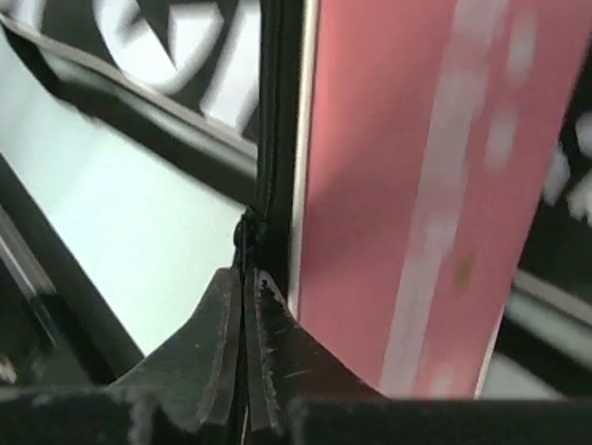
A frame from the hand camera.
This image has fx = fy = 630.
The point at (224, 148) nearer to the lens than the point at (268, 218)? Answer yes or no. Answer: no
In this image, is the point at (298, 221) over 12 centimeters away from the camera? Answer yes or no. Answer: yes
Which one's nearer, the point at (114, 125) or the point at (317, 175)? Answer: the point at (317, 175)
